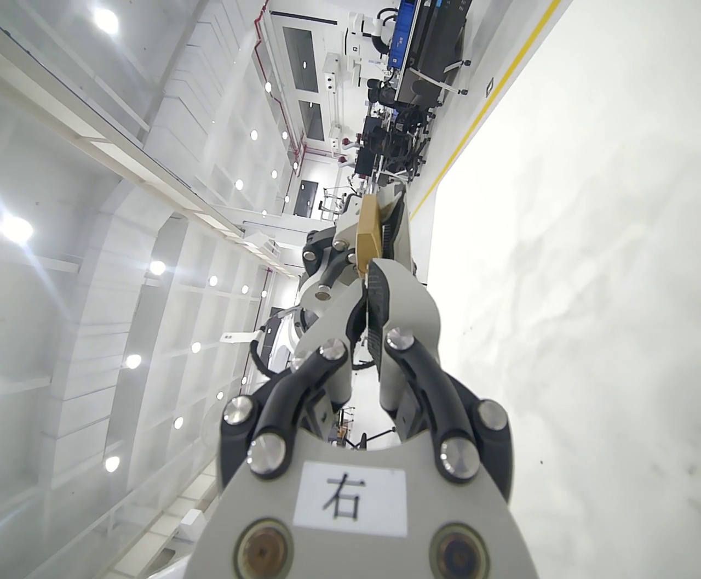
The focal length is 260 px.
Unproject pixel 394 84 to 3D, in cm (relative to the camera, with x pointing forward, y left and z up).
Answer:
(352.4, -56.3, 263.1)

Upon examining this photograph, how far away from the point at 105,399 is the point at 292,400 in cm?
435.6

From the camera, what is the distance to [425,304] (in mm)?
98

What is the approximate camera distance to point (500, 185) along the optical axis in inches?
13.87

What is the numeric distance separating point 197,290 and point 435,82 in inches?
177.04

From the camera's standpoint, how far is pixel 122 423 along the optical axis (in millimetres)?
3177

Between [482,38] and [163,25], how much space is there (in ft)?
12.340

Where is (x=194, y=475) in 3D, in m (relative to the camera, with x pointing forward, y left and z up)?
(4.472, 2.926, -3.651)

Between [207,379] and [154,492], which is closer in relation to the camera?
[154,492]

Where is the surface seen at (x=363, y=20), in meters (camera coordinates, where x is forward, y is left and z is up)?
(3.001, -0.119, 3.083)

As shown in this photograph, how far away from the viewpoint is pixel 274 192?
5985mm

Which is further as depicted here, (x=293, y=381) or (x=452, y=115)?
(x=452, y=115)

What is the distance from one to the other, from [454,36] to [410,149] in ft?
6.835

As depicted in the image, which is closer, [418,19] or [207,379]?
[418,19]

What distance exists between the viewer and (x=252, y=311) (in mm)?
6085

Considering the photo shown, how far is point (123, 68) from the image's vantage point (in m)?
2.605

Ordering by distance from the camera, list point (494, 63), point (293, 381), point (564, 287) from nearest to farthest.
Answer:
point (293, 381) < point (564, 287) < point (494, 63)

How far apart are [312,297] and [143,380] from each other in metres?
4.522

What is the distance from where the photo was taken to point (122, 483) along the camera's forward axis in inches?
123.77

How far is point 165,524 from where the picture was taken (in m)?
3.523

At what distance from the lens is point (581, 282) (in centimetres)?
20.2

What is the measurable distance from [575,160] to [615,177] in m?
0.052

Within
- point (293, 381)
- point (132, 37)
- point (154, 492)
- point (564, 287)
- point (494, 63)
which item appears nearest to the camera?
point (293, 381)
